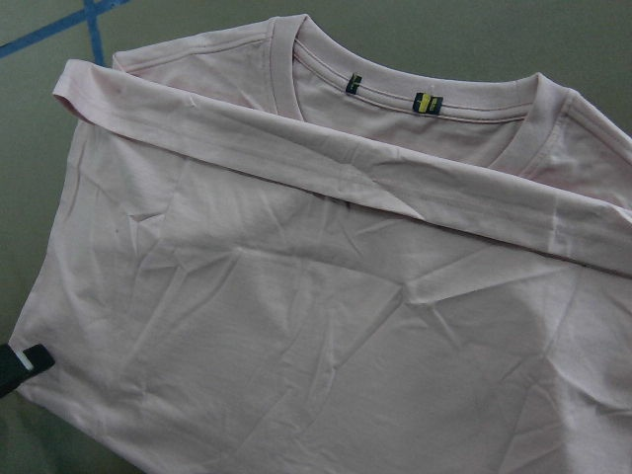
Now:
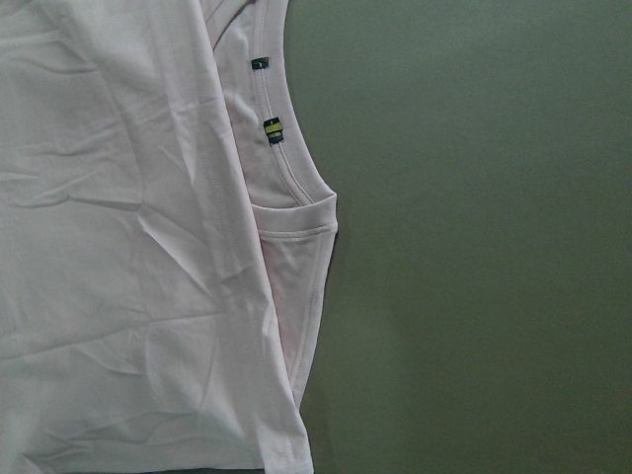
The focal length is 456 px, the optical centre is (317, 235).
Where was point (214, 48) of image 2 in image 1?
out of view
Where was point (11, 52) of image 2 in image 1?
out of view
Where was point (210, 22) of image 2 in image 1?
out of view
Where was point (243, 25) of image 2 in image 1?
out of view
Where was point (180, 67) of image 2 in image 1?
out of view
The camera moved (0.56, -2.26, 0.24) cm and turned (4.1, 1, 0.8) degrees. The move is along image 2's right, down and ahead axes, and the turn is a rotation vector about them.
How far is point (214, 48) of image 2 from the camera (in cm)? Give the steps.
In image 1: out of view, so can't triangulate
Estimated depth: about 33.6 cm
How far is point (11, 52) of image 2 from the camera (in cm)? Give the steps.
In image 1: out of view, so can't triangulate
Estimated depth: about 38.7 cm
